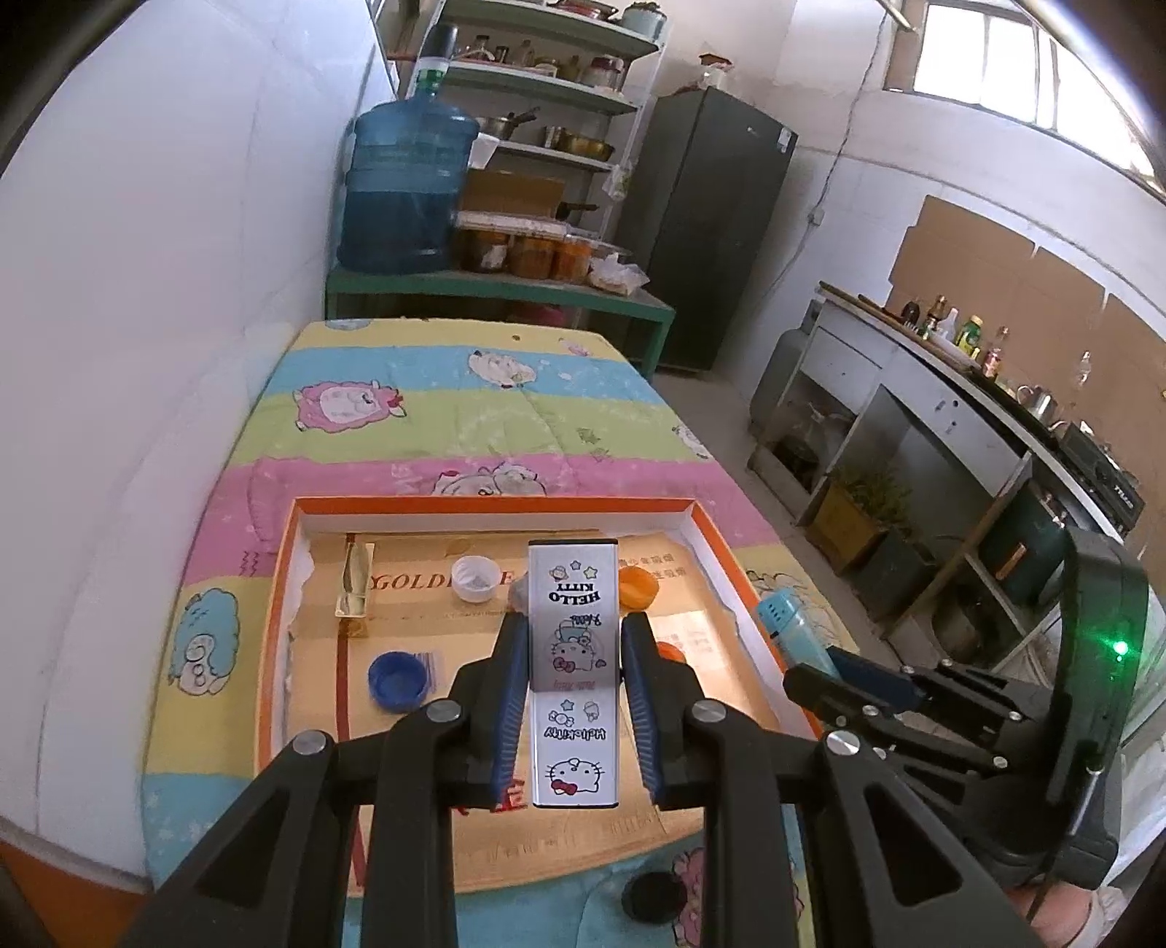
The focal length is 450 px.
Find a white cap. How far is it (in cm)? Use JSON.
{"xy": [474, 578], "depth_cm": 26.4}
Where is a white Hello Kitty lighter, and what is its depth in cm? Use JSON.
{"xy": [573, 671], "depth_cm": 11.6}
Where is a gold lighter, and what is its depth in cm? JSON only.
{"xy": [354, 584], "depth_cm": 24.5}
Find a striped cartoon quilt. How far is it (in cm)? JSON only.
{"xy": [467, 409], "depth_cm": 43.9}
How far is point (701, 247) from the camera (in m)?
1.760
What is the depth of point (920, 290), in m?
1.218
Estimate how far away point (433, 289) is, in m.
0.810
